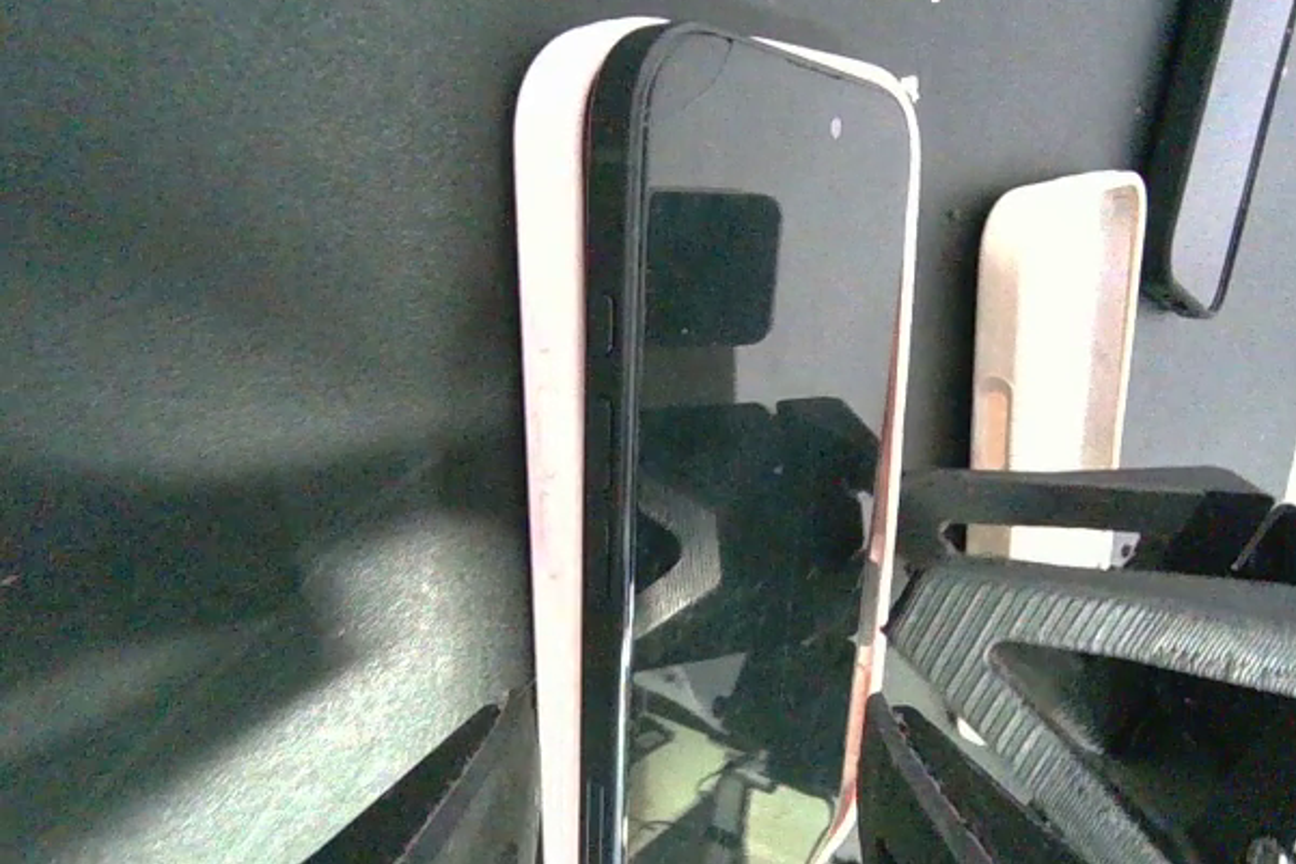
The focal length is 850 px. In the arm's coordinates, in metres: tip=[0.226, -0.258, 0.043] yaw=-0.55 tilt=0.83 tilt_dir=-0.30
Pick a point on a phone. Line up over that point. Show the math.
Phone: pixel (755, 164)
Going straight down, the gripper lands at: (557, 671)
Offset right in the picture: about 0.030 m
Offset up in the picture: about 0.065 m
Picture right, in the arm's axes = (cos(yaw), sin(yaw)) = (cos(-0.55), sin(-0.55)) = (0.853, -0.523)
Picture up, in the arm's axes = (-sin(yaw), cos(yaw)) = (0.523, 0.853)
Move = offset right * picture right + offset up * picture up = 0.030 * (0.853, -0.523) + 0.065 * (0.523, 0.853) = (0.060, 0.040) m
New position = tip + move = (0.226, -0.258) + (0.060, 0.040) = (0.286, -0.218) m
Distance to move = sqrt(0.060^2 + 0.040^2) = 0.072 m
Lined up already (within 0.02 m)? 0.072 >= 0.02, so no
